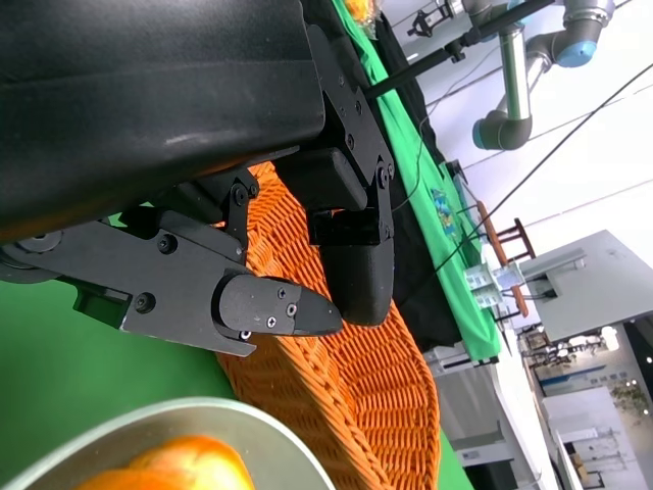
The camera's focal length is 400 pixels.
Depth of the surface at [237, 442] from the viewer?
~17.9 centimetres
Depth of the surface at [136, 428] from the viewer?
~13.0 centimetres
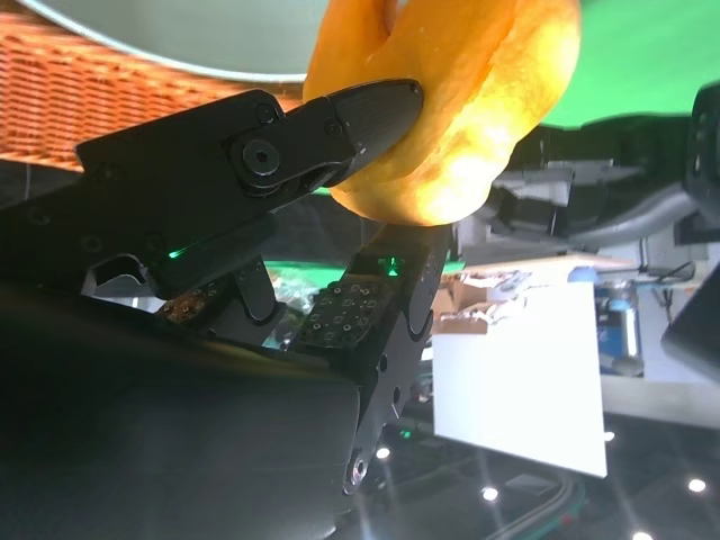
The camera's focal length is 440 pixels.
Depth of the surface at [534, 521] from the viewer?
~348.0 centimetres
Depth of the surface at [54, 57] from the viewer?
~31.1 centimetres
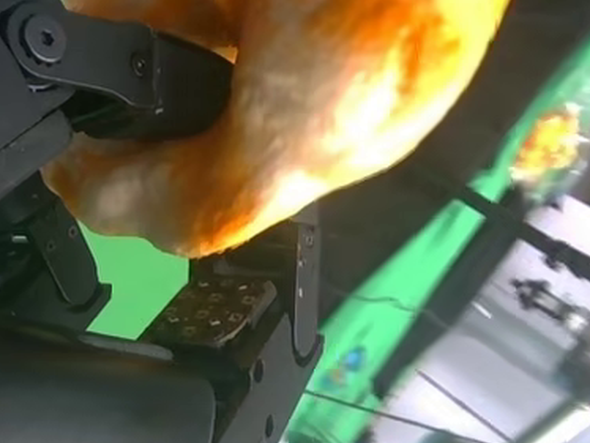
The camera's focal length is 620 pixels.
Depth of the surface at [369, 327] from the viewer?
~100.3 centimetres
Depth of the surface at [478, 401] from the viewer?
~191.2 centimetres
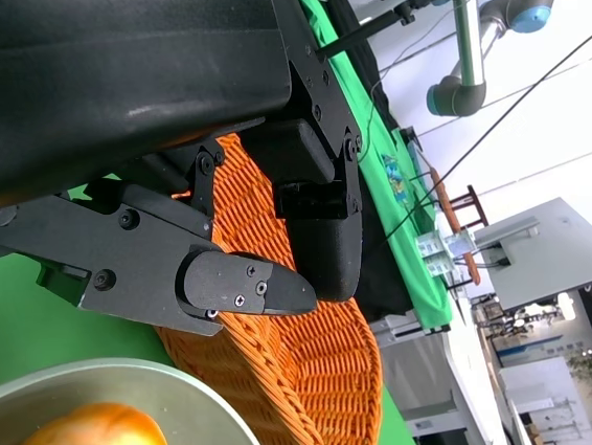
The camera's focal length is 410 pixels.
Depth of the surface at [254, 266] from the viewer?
~11.7 centimetres
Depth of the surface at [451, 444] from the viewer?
~128.7 centimetres
